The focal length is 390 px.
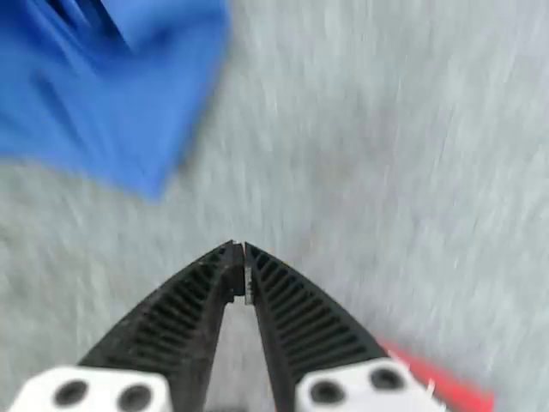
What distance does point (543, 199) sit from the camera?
274 mm

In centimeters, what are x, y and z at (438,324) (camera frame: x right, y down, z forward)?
(11.3, 8.3, 26.2)

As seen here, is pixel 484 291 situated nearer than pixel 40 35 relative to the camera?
No

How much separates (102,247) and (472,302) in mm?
240

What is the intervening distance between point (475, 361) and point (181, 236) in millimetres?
222

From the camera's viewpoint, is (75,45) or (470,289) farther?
(470,289)

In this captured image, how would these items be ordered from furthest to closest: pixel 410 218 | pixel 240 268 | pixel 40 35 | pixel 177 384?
pixel 410 218, pixel 40 35, pixel 240 268, pixel 177 384

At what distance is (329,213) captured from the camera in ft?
0.761

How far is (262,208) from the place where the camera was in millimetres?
220

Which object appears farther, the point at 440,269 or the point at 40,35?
the point at 440,269

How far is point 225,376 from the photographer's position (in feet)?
0.731

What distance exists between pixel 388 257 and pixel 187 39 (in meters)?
0.172

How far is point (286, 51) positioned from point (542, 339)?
0.276m

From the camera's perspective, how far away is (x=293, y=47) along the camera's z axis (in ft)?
0.709

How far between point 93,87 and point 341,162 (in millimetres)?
139

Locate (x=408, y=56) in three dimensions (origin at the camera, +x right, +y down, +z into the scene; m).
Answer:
(0.083, -0.087, 0.235)

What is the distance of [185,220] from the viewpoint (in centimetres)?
20.9

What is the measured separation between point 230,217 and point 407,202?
4.46 inches

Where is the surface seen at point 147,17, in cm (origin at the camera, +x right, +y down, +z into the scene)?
(-5.5, -8.2, 17.6)

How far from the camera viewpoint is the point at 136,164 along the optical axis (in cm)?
20.0

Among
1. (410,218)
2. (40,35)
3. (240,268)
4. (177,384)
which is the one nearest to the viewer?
(177,384)

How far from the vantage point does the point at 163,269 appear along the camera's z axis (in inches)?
8.18

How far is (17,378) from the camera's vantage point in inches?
7.58
